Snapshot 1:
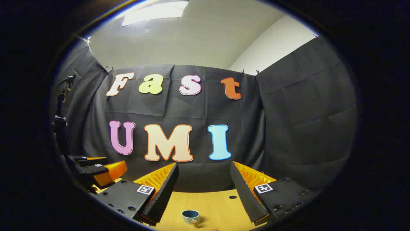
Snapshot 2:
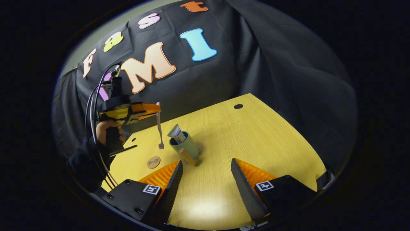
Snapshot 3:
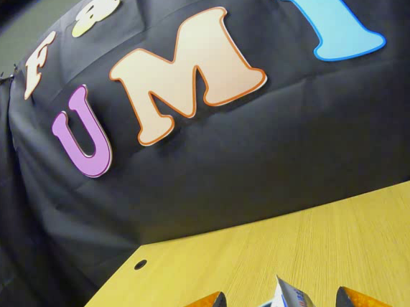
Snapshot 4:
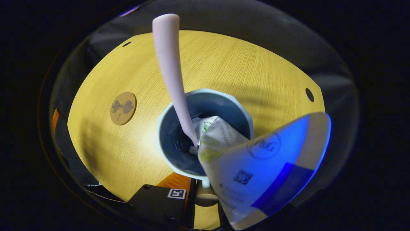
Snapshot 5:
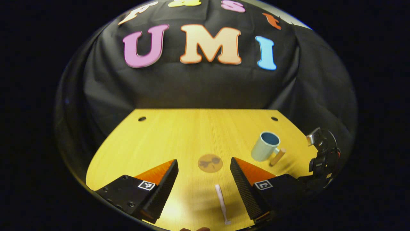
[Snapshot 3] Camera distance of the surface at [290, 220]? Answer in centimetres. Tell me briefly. 46.5 cm.
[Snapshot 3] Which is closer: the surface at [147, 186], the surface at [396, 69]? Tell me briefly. It's the surface at [396, 69].
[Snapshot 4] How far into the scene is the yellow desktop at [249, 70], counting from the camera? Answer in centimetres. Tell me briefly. Looks like 20.3 cm.
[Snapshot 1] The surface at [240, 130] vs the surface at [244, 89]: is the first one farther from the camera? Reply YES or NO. NO
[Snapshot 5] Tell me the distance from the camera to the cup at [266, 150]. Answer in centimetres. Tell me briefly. The cup at [266, 150] sits about 25.3 cm away.
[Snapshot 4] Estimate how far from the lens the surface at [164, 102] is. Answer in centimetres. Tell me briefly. 18.1 cm, roughly.
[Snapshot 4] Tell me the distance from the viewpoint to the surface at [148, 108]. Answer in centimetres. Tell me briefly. Somewhere near 17.7 cm.
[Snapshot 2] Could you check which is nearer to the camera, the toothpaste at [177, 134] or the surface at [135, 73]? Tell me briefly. It looks like the toothpaste at [177, 134] is nearer.
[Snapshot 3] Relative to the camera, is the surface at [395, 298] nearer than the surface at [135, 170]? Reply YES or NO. YES
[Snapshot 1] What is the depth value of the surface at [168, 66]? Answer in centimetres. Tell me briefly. The surface at [168, 66] sits about 87.5 cm away.
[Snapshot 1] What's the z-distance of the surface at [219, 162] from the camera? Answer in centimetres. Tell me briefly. 70.0 cm from the camera.
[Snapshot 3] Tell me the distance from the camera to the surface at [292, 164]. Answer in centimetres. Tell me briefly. Around 49.1 cm.
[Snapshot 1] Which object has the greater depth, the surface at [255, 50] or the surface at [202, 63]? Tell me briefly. Farther: the surface at [202, 63]
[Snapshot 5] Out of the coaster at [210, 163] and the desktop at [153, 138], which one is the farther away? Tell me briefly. I think the desktop.
